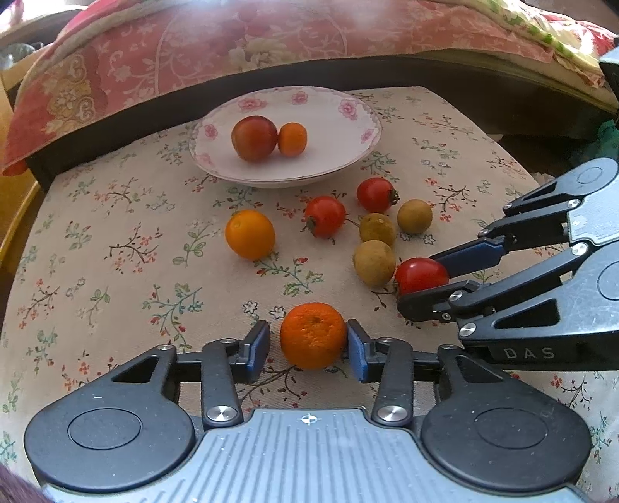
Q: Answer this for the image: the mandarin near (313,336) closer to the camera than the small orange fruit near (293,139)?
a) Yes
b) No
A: a) Yes
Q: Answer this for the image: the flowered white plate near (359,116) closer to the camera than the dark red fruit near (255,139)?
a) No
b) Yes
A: a) No
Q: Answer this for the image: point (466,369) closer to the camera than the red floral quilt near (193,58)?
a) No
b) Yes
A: b) Yes
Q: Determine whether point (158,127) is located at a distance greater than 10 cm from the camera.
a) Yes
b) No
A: a) Yes
